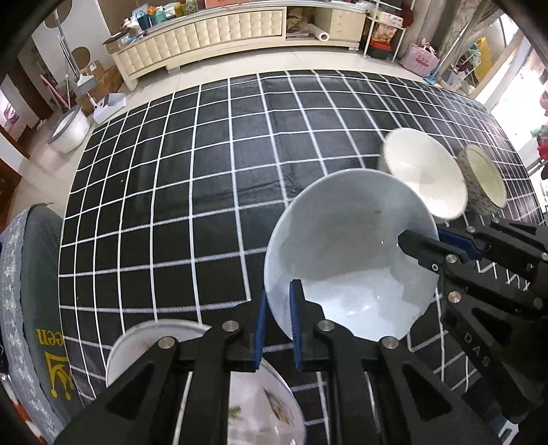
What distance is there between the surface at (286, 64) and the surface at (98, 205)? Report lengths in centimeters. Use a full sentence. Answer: Between the surface at (286, 64) and the surface at (98, 205), the distance is 129.1 centimeters.
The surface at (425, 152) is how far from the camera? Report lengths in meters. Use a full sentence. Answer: The estimated depth of the surface at (425, 152) from the camera is 0.192 meters.
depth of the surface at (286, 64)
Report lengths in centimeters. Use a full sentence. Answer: Seen from the camera, the surface at (286, 64) lies at a depth of 99.1 centimeters.
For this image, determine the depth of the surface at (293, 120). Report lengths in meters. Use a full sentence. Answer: The z-distance from the camera to the surface at (293, 120) is 0.253 meters.
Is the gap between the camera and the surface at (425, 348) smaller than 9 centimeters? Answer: No.
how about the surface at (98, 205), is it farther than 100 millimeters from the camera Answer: Yes.
